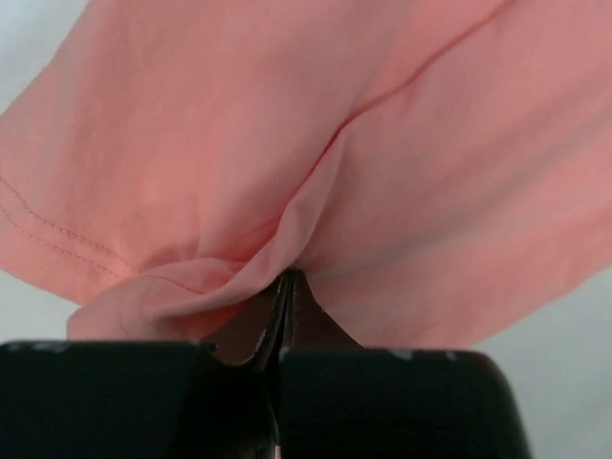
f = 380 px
- Please report the distance between the lens and point (49, 124).
Options: 0.083 m | 0.132 m | 0.209 m
- 0.132 m
- Distance of point (517, 21) from the lens?
Options: 0.184 m | 0.127 m
- 0.127 m
- What's the distance to point (428, 199) from the camera position?
Options: 0.207 m | 0.137 m
- 0.137 m
